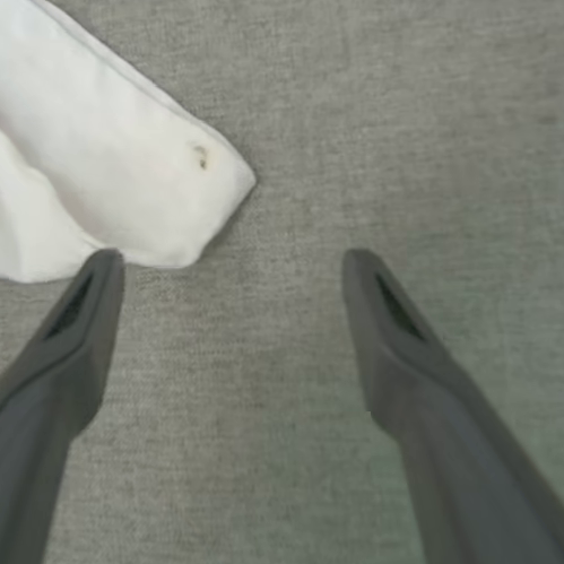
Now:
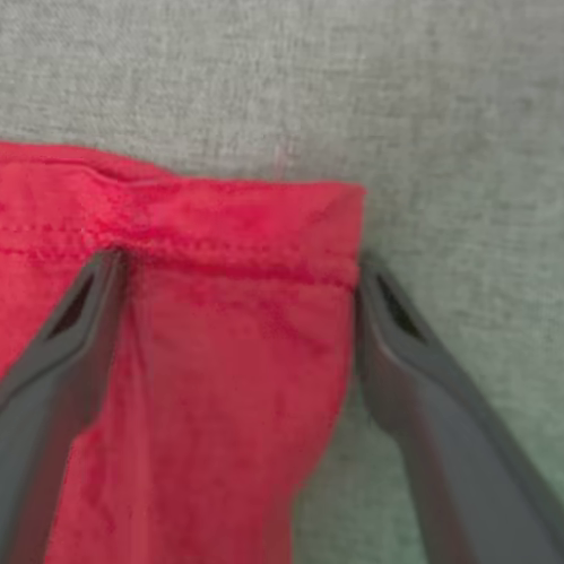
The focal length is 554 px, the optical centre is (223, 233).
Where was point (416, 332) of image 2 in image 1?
on the gripper
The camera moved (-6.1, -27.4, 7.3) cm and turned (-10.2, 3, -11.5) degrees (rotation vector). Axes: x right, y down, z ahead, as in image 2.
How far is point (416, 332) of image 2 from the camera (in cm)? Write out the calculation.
In image 1: it moves with the camera, so can't triangulate
Estimated depth ≈ 8.4 cm
